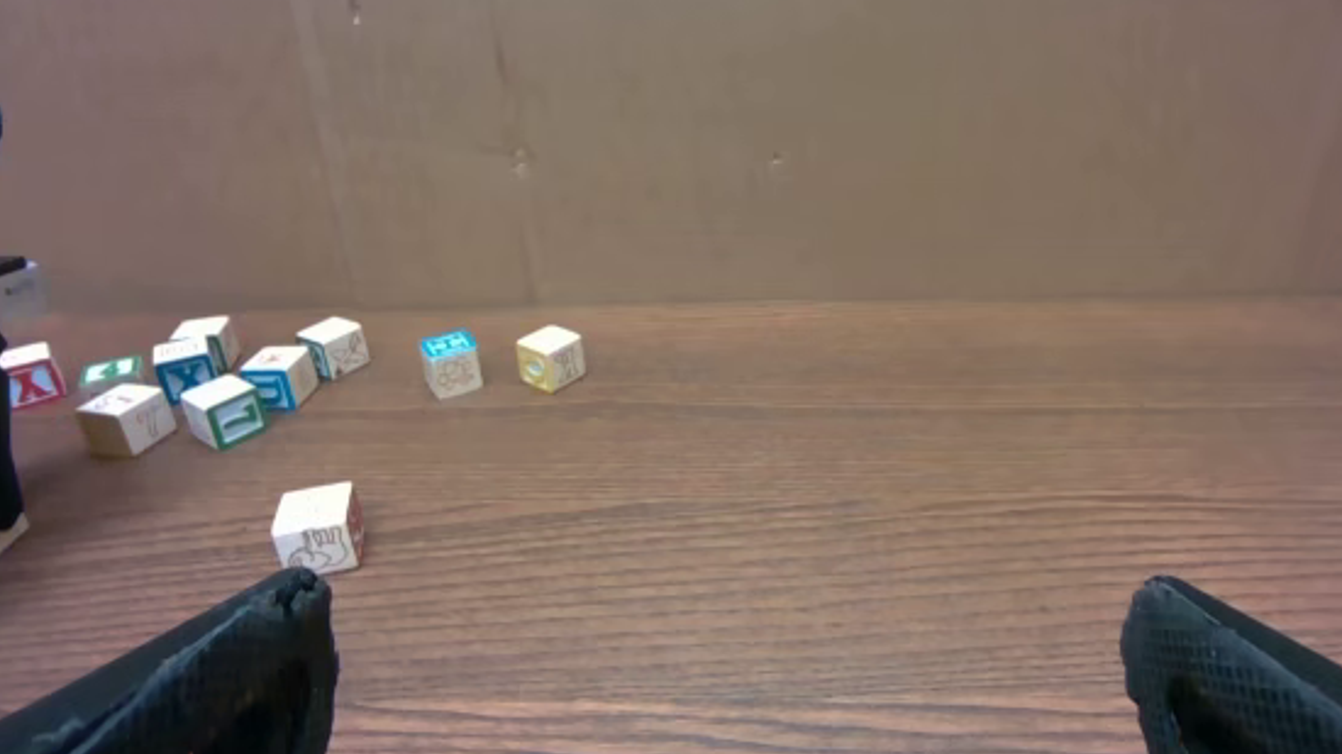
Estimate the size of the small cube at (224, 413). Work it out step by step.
True size: about 3.9 cm
Endpoints: (211, 380), (236, 441)
Size in pixels = sqrt((236 - 211)^2 + (441 - 380)^2) = 66 px
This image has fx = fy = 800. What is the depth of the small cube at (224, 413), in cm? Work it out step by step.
Depth = focal length * true size / size in pixels = 800 * 3.9 / 66 = 47.3 cm
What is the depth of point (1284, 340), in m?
0.56
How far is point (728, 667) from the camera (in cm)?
31.1
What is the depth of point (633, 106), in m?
0.58
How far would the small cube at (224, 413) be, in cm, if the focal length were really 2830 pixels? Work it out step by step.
Depth = focal length * true size / size in pixels = 2830 * 3.9 / 66 = 167.2 cm
